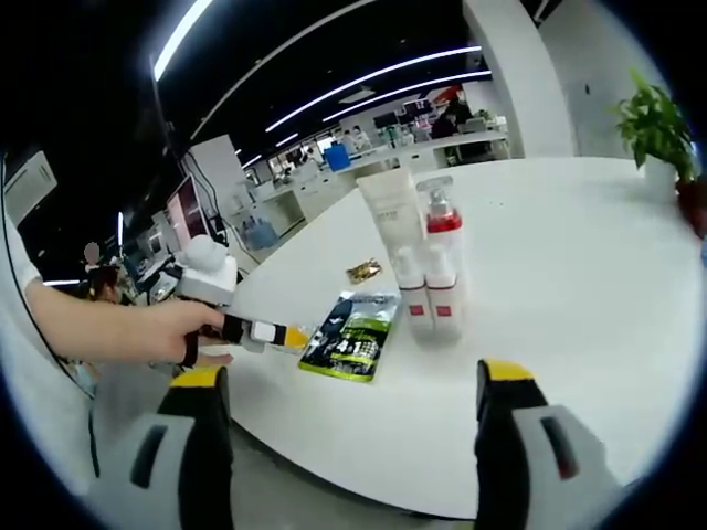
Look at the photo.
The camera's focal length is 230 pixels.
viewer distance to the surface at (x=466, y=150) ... 8 feet.
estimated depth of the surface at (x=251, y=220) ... 12 feet.
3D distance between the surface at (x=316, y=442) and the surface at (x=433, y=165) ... 8 feet.
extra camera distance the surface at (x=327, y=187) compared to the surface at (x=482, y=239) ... 8 feet.
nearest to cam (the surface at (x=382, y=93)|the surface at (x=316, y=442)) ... The surface at (x=316, y=442).
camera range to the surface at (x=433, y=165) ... 7 feet.
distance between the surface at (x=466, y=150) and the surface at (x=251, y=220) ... 12 feet.
